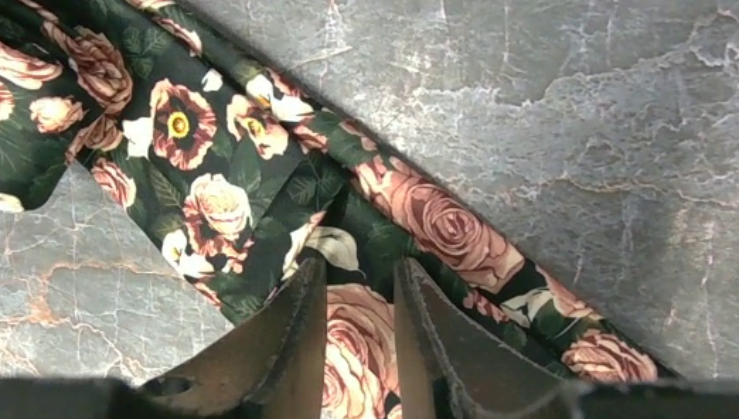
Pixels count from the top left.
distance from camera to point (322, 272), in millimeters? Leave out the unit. 134
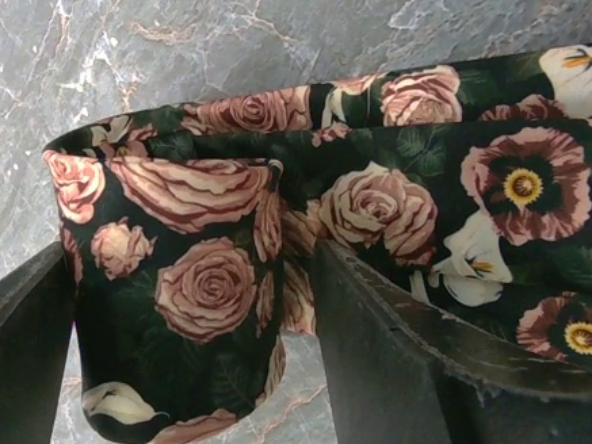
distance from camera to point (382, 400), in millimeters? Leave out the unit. 99
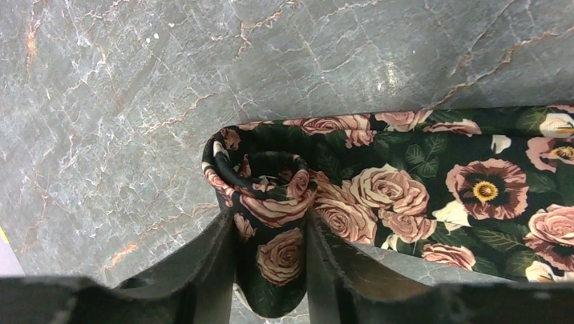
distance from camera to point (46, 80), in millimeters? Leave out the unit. 252
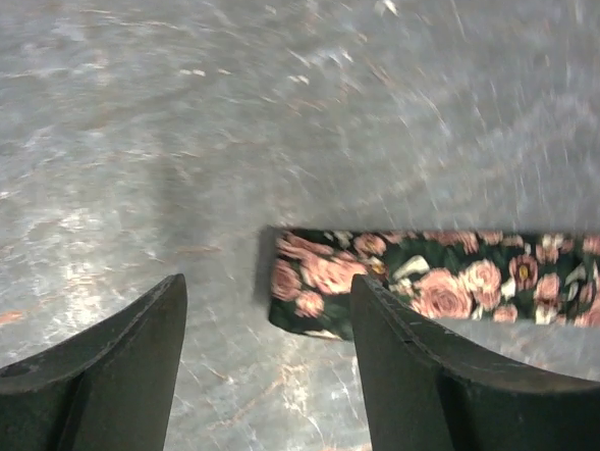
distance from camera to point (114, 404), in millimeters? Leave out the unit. 78
